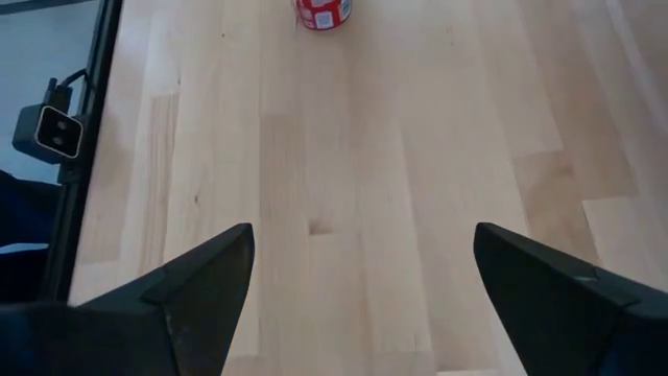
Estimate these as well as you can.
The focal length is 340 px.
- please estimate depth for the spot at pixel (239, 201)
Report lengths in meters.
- 0.326 m
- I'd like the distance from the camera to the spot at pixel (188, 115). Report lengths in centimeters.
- 36.6 cm
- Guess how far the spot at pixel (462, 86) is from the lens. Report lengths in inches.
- 13.2 in
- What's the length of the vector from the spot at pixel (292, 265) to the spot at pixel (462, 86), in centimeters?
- 23.9 cm
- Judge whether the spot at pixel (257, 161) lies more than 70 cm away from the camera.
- no
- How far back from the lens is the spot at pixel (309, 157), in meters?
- 0.331 m
